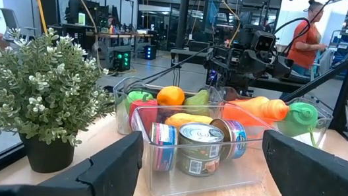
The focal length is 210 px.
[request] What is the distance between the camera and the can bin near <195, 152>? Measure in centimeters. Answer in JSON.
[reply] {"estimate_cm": 31.7}
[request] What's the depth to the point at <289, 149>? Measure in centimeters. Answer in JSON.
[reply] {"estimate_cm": 8.1}
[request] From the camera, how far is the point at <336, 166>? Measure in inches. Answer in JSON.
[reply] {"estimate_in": 2.5}
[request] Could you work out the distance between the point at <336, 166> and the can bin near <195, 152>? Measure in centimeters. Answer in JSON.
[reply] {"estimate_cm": 26.1}
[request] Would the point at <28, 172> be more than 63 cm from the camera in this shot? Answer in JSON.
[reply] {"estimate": false}
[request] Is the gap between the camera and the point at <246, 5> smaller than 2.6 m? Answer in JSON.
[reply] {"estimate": false}
